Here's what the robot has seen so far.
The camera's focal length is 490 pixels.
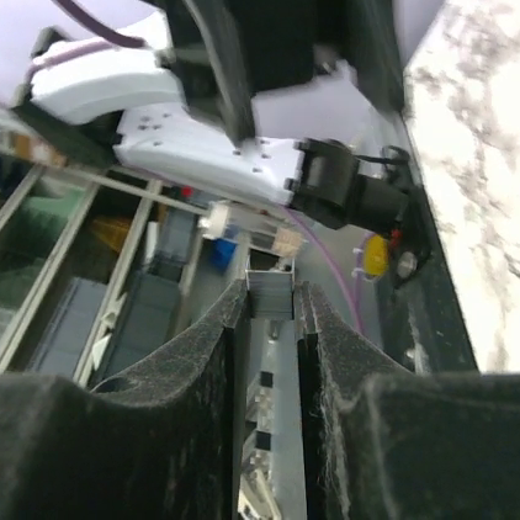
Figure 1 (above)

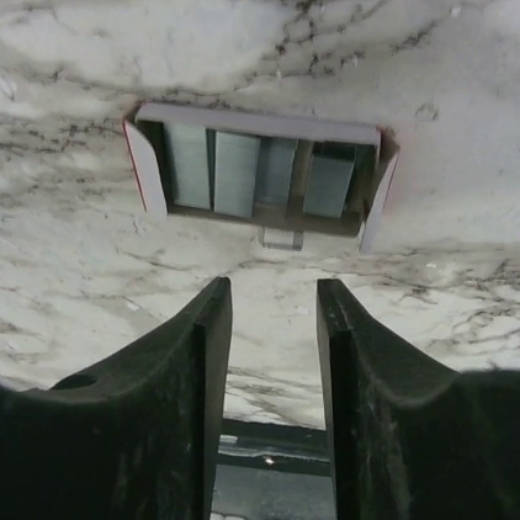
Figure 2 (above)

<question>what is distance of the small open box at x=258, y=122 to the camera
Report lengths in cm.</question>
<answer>13.2</answer>
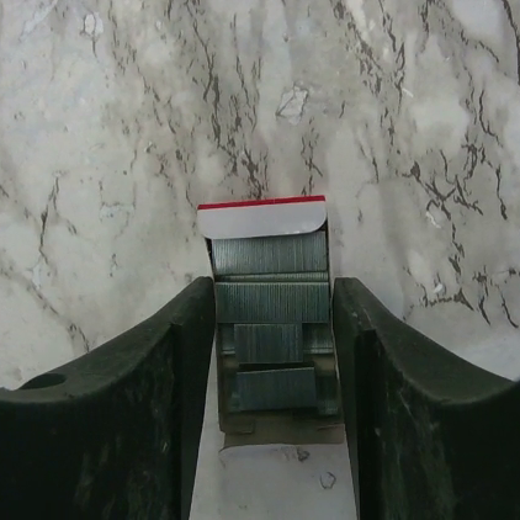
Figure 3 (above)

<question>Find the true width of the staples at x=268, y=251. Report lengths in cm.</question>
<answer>1.1</answer>
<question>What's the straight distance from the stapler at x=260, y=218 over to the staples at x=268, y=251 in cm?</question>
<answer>1.1</answer>
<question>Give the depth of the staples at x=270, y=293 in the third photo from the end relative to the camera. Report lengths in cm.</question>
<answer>13.1</answer>
